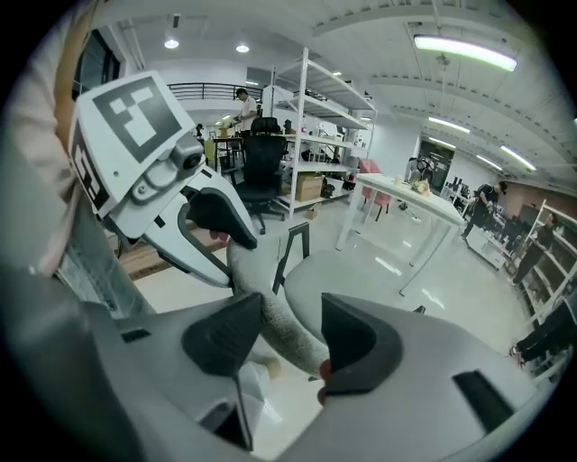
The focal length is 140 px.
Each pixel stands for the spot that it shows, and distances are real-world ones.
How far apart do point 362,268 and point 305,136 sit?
4.915ft

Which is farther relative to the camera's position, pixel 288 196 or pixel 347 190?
pixel 347 190

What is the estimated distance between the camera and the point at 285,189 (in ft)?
6.586

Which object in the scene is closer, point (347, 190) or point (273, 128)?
point (273, 128)

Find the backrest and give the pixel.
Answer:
[261, 290]

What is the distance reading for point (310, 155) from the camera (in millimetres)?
4308

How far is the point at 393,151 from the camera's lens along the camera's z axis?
414.8cm

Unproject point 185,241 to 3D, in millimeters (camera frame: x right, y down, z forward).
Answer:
(-91, 13, 100)

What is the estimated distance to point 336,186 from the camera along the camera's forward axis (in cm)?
218.3

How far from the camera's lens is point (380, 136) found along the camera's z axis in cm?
431.4

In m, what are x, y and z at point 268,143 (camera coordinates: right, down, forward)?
(-0.258, -0.970, 1.413)

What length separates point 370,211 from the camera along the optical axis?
229.8 centimetres

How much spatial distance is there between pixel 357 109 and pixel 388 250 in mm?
2878

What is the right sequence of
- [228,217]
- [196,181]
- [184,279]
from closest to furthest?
[196,181]
[228,217]
[184,279]

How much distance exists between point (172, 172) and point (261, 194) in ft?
4.285

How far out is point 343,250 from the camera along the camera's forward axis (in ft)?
4.541

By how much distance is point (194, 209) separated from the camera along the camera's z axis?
15.5 cm

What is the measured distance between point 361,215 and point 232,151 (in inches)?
150.93
